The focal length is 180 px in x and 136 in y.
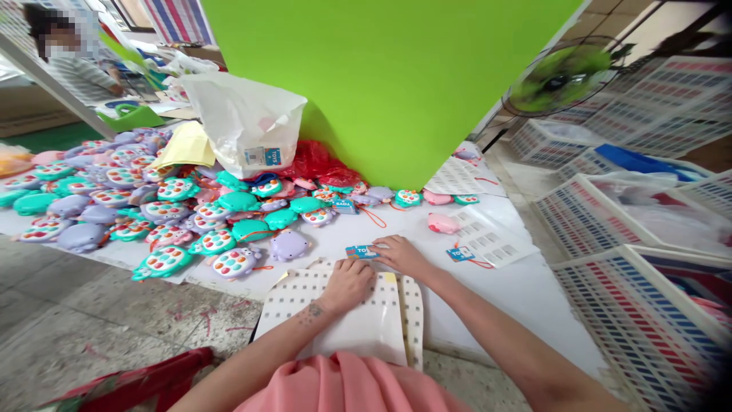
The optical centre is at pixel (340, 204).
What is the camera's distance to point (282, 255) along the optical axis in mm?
400

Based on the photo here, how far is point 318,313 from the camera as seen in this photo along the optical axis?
11.90 inches

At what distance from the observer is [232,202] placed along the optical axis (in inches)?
16.95

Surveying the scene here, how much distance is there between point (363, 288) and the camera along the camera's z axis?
33.6cm

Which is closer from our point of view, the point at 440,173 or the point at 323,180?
the point at 323,180

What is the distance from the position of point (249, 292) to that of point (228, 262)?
0.091m

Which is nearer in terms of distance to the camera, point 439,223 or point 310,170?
point 439,223

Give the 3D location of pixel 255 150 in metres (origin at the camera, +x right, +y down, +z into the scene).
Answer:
(-0.205, -0.173, 0.430)

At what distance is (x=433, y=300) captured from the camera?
0.366m

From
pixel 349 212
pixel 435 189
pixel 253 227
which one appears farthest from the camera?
pixel 435 189

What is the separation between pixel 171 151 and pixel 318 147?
385 mm

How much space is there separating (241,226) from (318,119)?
41.8 cm

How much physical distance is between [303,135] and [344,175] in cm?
18.5

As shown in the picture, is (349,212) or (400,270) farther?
(349,212)

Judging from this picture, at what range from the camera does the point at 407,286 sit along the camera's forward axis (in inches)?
14.87

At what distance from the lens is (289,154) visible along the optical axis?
50.2cm

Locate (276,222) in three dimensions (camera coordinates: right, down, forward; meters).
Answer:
(-0.163, 0.061, 0.453)

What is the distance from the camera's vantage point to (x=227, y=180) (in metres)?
0.459

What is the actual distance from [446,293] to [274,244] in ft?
1.191

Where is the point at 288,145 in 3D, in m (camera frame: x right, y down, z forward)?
(-0.140, -0.212, 0.481)

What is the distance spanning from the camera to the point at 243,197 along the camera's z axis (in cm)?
45.6

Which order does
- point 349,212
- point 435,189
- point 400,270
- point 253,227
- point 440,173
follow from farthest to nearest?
point 440,173 > point 435,189 > point 349,212 > point 253,227 > point 400,270

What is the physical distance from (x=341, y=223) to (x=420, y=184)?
0.997 ft
